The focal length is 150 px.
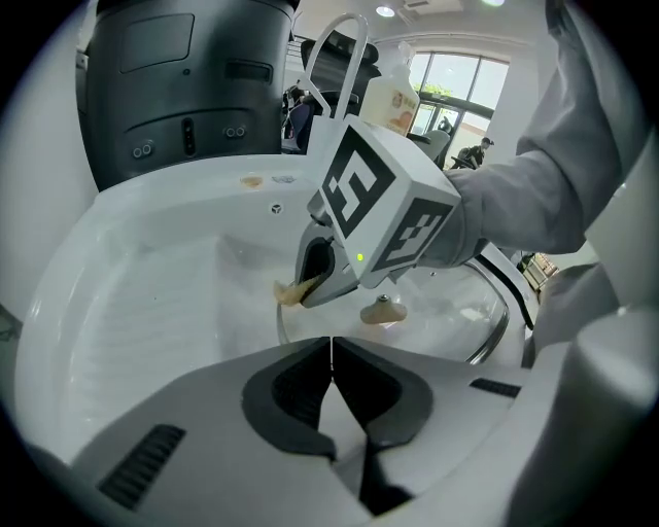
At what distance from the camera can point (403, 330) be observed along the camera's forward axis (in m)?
0.25

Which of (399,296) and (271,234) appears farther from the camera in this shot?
(399,296)

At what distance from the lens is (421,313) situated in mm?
278

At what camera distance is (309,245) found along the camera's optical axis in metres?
0.18

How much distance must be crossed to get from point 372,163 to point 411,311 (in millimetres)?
299

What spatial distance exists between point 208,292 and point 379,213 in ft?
0.56

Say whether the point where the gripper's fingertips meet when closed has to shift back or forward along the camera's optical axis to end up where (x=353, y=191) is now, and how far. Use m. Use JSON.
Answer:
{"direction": "back", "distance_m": 0.027}

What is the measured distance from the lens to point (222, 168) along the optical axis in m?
0.22

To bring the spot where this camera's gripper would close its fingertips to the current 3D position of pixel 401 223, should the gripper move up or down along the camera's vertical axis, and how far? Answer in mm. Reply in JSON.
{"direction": "up", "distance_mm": 72}

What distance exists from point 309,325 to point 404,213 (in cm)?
22.2

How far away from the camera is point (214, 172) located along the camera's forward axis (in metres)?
0.21

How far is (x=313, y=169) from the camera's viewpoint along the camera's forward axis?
252mm

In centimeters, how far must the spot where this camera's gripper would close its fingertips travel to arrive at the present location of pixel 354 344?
1.6

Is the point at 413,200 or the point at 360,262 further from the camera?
the point at 360,262

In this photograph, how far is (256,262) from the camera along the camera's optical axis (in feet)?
0.90

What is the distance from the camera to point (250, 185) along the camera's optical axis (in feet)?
0.72

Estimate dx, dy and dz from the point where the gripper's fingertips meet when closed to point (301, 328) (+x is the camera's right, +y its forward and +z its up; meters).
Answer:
(-0.054, 0.117, -0.051)

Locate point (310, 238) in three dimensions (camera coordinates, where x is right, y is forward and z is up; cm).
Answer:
(-2.4, 17.9, 2.7)

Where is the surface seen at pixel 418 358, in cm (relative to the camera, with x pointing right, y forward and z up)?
(4.3, 6.2, -4.8)

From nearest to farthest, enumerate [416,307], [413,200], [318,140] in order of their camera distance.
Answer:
[413,200]
[318,140]
[416,307]

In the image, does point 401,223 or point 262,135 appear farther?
point 262,135

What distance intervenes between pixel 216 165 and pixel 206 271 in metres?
0.20

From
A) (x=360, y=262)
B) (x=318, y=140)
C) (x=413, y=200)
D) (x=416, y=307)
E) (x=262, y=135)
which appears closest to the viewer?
(x=413, y=200)

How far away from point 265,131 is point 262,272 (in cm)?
40.2

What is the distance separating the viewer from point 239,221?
8.74 inches

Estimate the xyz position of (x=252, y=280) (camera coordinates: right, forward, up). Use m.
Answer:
(-0.138, 0.254, -0.033)

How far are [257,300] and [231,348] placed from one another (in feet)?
0.40
